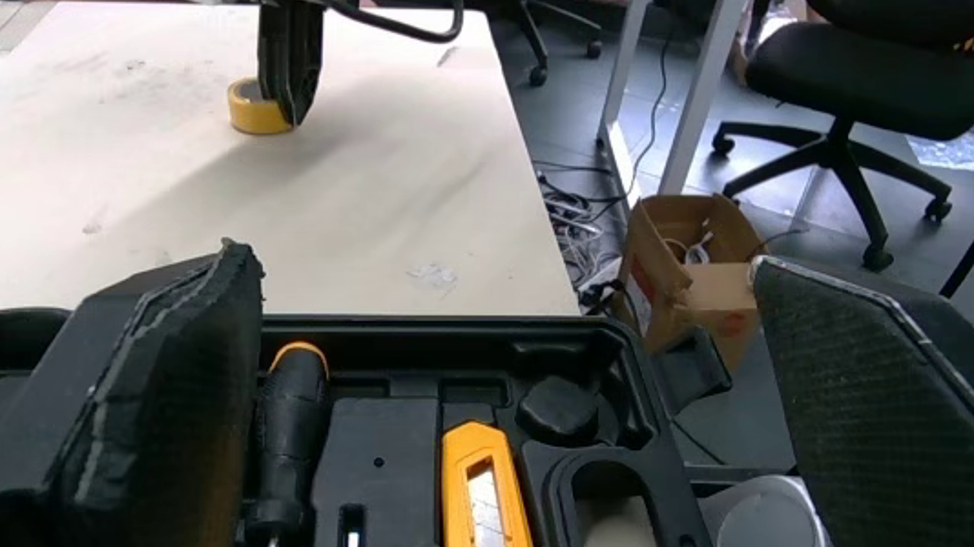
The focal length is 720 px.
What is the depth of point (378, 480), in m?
0.238
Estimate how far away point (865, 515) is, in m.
0.074
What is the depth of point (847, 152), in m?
1.592
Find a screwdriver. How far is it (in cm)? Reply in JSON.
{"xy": [292, 409], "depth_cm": 24.8}
